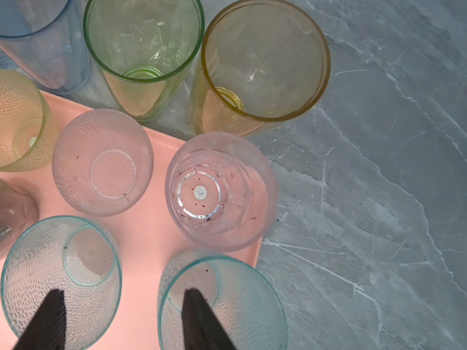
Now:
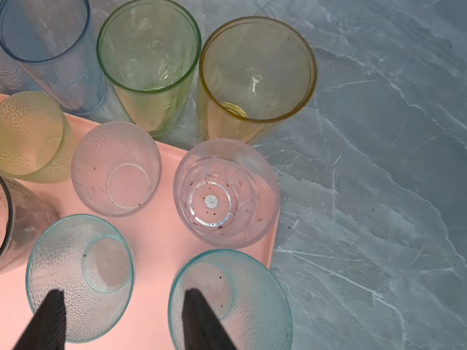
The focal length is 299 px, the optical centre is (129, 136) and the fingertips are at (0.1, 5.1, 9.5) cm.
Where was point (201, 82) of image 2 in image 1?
[202, 70]
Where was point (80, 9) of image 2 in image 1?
out of view
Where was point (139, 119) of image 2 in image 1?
[127, 105]
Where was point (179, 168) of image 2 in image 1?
[172, 161]
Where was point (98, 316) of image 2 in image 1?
[81, 314]
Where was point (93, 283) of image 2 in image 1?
[74, 275]
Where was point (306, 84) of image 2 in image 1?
[317, 79]
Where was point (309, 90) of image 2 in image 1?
[321, 86]
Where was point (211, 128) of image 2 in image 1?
[207, 118]
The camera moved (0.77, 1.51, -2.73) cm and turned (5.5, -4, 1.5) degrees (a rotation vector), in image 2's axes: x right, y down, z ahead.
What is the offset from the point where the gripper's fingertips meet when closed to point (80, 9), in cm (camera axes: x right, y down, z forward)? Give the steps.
Match in image 1: out of view, so can't triangulate
Estimated depth: about 26.8 cm
Right of the camera: about -4.4 cm
Down from the camera: about -10.6 cm
Offset = (right, down, depth) - fingertips = (-4.4, -10.6, 26.8) - (0.1, 5.1, 9.5) = (-4.5, -15.7, 17.3) cm
Between the fingers? no
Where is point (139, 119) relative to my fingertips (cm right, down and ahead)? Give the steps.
Match in image 1: (127, 105)
Lens distortion: small
Corrected for the turn = (127, 105) rotated by (-5.5, 4, -1.5) degrees = (147, 134)
Parallax in y = 134 - 119 = 15 px
Pixels from centre = 134 - 136 = -2 px
Depth = (focal length * move down - pixels from centre * move ahead) / parallax = (299 * 1.51 - (-2) * (-2.73)) / 15 = (451.49 - 5.46) / 15 = 446.03 / 15 = 29.7 cm
Right of the camera = (x - centre x) * depth / focal length = (139 - 129) * 29.7 / 299 = 1.0 cm
Down from the camera = (y - centre y) * depth / focal length = (119 - 136) * 29.7 / 299 = -1.7 cm
Offset = (right, down, depth) - fingertips = (1.0, -1.7, 29.7) - (0.1, 5.1, 9.5) = (0.9, -6.8, 20.2) cm
Between the fingers? no
